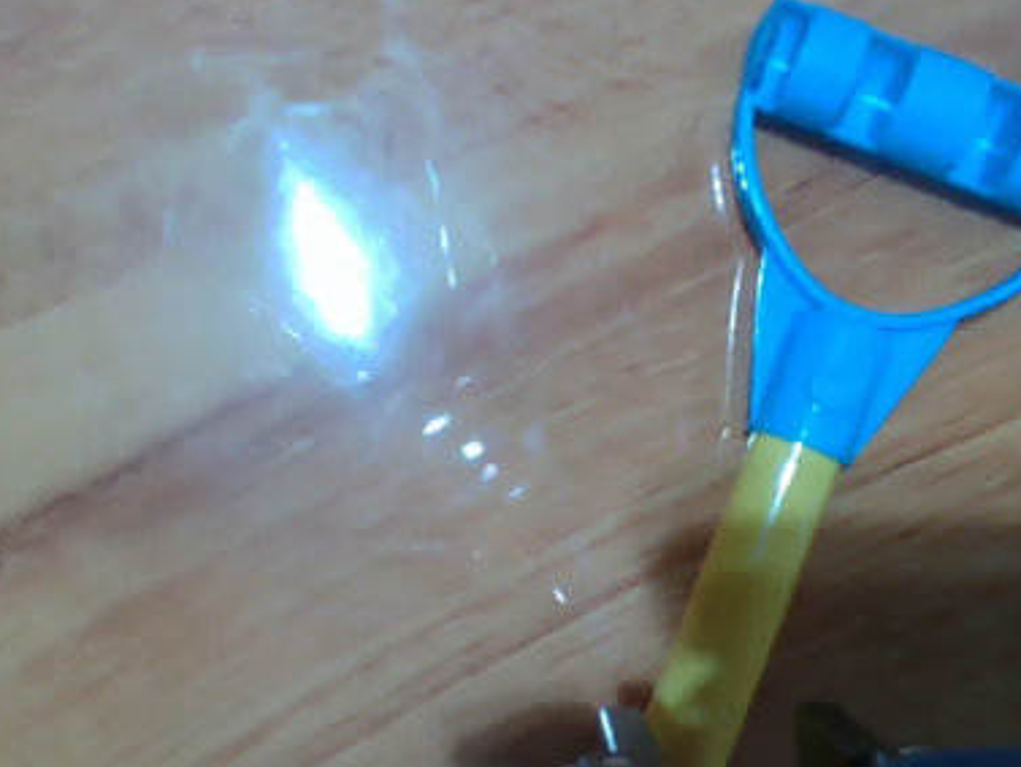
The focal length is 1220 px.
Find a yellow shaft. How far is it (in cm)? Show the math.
Pixel: (765, 532)
Opposite edges: (692, 591), (778, 624)
Size in pixels = √((778 - 692)² + (624 - 591)²) = 92 px
Physical size ≈ 1.9 cm
Depth = focal length · physical size / size in pixels = 1220 · 1.9 / 92 = 25.2 cm
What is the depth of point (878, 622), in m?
0.270
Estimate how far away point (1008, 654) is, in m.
0.271
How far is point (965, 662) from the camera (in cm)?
27.1
